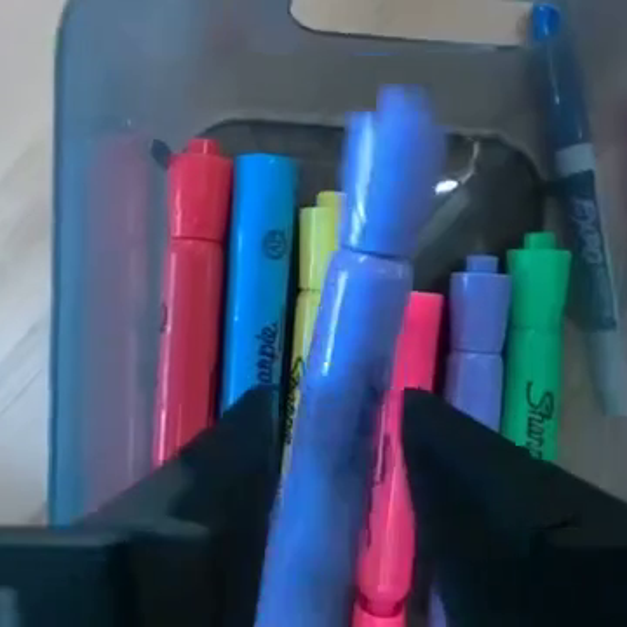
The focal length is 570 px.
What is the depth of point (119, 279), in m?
0.168
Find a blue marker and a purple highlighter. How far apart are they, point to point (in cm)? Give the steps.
Blue marker: pixel (263, 211), depth ≈ 15.2 cm
Purple highlighter: pixel (479, 284), depth ≈ 15.6 cm
Offset in the image plane ≈ 6.3 cm
Depth offset = 15.6 − 15.2 = 0.4 cm
Distance = √(offset in the image plane² + depth offset²) = √(6.3² + 0.4²) = 6.3 cm
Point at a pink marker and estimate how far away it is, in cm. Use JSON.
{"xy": [387, 549], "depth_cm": 15.0}
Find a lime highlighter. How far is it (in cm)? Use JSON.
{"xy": [539, 263], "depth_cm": 16.2}
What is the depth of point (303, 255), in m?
0.155
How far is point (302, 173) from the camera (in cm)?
17.1
